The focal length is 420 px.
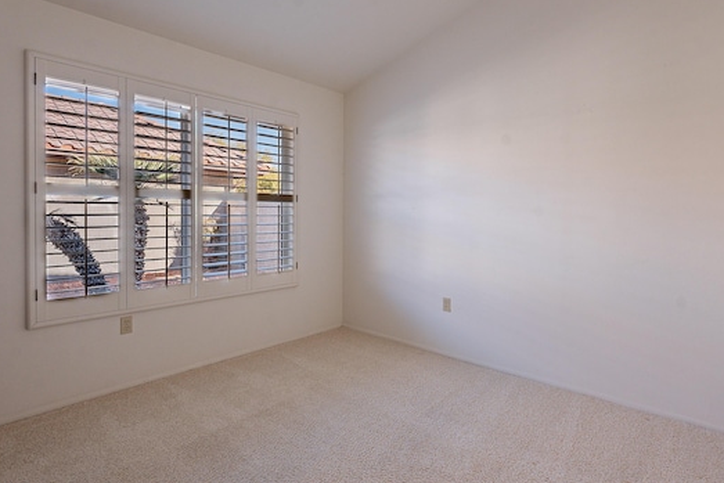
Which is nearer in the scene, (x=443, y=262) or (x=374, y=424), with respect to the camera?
(x=374, y=424)

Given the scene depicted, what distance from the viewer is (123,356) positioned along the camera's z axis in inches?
115

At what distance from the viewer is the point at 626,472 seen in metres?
2.05

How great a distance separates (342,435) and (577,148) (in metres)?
2.38

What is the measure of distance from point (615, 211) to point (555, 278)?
23.9 inches

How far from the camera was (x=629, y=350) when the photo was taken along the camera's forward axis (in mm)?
2733

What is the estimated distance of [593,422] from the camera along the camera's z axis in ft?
8.27

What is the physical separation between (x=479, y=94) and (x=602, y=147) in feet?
3.35

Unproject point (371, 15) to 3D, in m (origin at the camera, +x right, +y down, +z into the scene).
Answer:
(0.08, -1.70, 3.11)

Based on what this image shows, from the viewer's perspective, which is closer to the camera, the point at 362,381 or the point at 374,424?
the point at 374,424

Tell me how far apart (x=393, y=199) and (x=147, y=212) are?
204cm

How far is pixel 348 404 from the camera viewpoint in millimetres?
2729

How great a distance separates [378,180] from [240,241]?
141 cm

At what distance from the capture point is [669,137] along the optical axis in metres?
2.51

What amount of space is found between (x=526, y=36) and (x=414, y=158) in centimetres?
129

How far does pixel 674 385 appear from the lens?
8.46ft

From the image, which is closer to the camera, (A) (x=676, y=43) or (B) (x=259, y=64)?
(A) (x=676, y=43)

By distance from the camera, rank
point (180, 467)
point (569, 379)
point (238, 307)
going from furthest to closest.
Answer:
point (238, 307), point (569, 379), point (180, 467)

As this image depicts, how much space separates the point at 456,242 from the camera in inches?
138

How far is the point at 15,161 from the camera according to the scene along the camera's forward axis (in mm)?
2403

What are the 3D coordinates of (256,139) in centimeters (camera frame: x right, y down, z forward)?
(-88, -86, 353)

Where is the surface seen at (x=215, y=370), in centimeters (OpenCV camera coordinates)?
(-110, 96, 327)

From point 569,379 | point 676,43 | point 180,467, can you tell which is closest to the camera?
point 180,467
